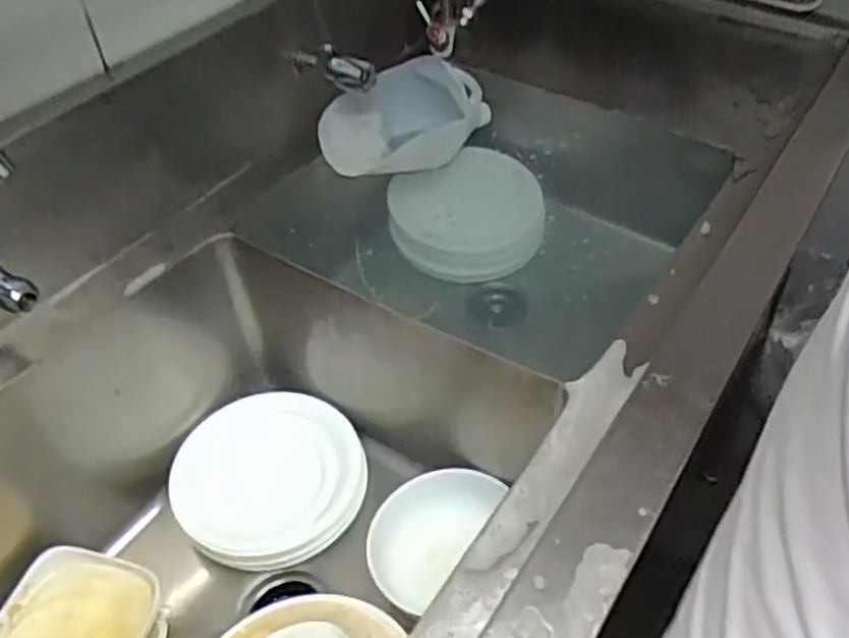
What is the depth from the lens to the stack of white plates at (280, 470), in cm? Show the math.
Opposite edges: (168, 477), (369, 477)
Actual size across the line of sight ≈ 25.7 cm
Size in pixels = 369 - 168 = 201 px
Focal length ≈ 790 px
Depth = focal length × actual size / size in pixels = 790 × 25.7 / 201 = 101.0 cm
